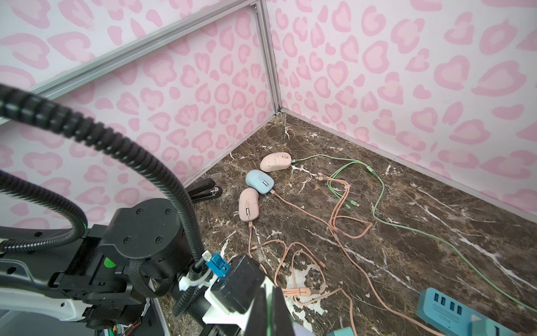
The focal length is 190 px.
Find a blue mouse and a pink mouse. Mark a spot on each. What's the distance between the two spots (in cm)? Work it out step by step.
Blue mouse: pixel (259, 182), depth ≈ 58.9 cm
Pink mouse: pixel (275, 161), depth ≈ 62.6 cm
Offset across the image ≈ 8.1 cm
Depth offset = 62.6 − 58.9 = 3.7 cm
Total distance = √(offset across the image² + depth offset²) = √(8.1² + 3.7²) = 8.9 cm
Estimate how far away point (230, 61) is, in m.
0.673
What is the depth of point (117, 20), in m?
0.448
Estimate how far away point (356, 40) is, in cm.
49.2
